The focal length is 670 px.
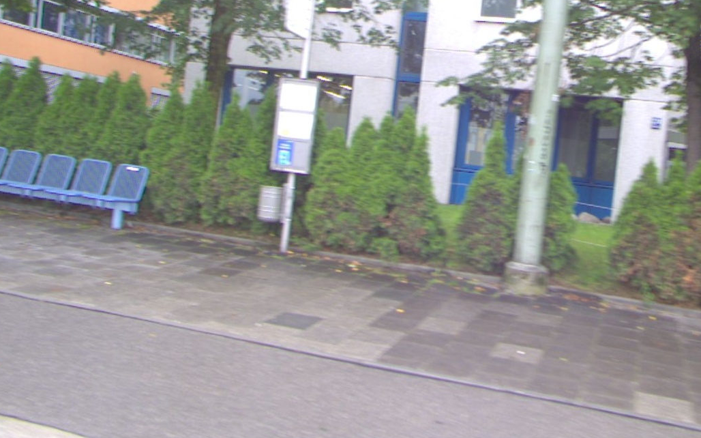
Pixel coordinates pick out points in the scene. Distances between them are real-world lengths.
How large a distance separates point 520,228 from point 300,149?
275 cm

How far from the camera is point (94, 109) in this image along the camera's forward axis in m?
9.47

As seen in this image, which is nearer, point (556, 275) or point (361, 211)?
point (556, 275)

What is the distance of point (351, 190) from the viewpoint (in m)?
7.82

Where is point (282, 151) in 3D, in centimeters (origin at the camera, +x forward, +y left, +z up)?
(820, 77, 77)

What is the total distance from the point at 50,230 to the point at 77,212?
3.16 ft

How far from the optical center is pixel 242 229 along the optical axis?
28.7 feet

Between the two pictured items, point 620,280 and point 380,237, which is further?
point 380,237

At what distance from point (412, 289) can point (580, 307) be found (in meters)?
1.75

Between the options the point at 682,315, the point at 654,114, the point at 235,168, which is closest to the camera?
the point at 682,315

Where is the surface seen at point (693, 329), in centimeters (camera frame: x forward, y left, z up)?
(590, -321, -102)

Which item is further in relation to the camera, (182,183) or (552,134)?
(182,183)

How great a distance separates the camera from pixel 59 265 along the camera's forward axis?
7.00 metres

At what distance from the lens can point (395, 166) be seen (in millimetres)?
7737

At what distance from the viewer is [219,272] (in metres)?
7.11

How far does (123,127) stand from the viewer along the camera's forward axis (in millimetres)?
9082

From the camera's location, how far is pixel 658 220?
6.42 metres

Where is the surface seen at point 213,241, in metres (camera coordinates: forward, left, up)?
(8.53, 1.60, -0.26)

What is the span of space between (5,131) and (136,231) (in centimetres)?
242

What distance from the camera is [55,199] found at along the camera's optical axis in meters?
9.22

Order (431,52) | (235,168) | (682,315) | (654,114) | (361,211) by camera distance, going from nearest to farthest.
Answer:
1. (682,315)
2. (361,211)
3. (235,168)
4. (654,114)
5. (431,52)

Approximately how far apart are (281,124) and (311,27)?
3.78 feet

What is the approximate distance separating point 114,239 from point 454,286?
402 cm
